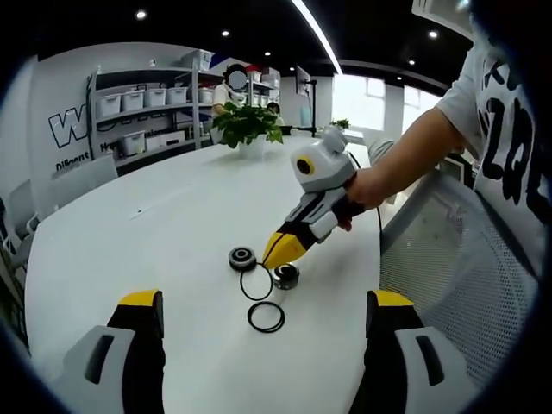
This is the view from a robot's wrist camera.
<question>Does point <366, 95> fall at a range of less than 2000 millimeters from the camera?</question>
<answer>no</answer>
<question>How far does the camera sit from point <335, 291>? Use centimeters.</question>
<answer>approx. 23.2 centimeters</answer>
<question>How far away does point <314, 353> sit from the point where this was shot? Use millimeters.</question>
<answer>approx. 155 millimeters</answer>
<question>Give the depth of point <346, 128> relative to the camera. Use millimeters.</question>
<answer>approx. 4036 millimeters</answer>
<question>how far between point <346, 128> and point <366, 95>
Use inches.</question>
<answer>approx. 67.5 inches</answer>
